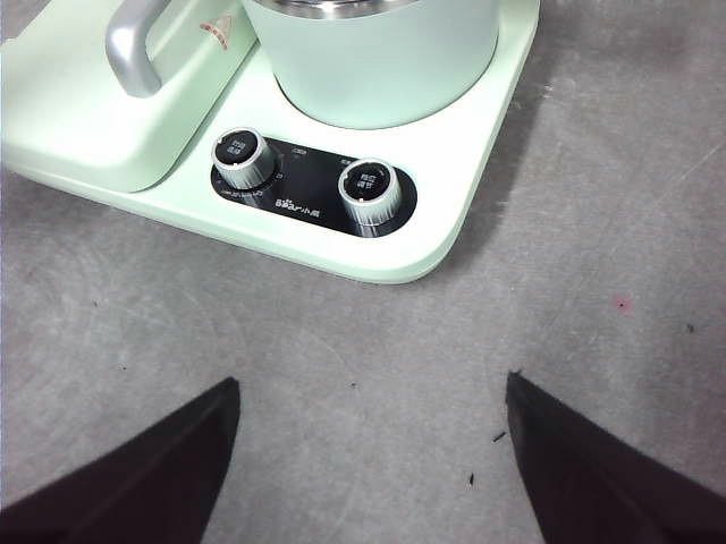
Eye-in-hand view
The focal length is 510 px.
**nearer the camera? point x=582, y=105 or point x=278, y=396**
point x=278, y=396

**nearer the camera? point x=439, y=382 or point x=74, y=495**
point x=74, y=495

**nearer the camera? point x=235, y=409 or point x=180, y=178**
point x=235, y=409

